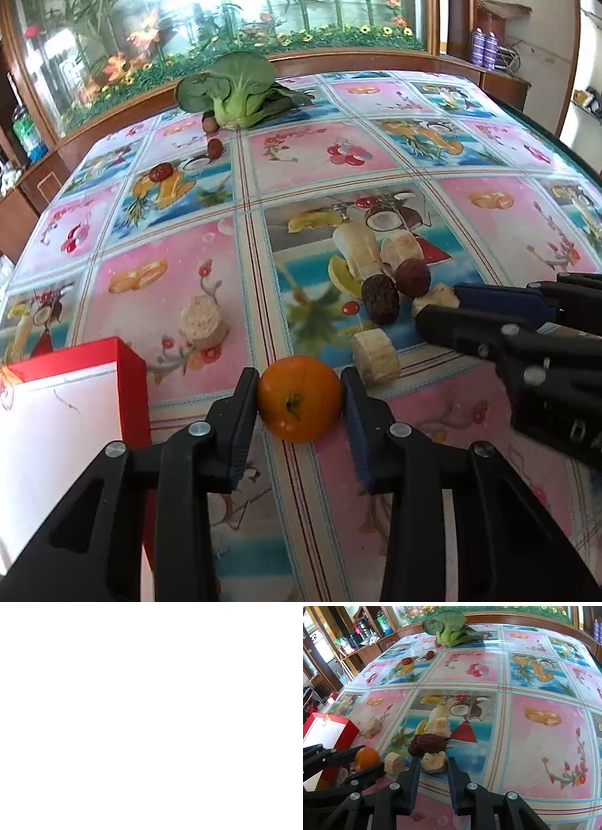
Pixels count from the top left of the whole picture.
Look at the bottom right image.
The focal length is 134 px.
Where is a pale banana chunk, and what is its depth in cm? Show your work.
Position in the image: (434, 762)
Edge pixels: (433, 753), (435, 773)
Size in pixels = sqrt((435 - 433)^2 + (773 - 753)^2) = 20 px
Physical size: about 1.9 cm
Distance = focal length * physical size / size in pixels = 134 * 1.9 / 20 = 12.7 cm
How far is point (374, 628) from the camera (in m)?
1.100
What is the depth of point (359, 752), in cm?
13.6
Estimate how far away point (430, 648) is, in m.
0.339
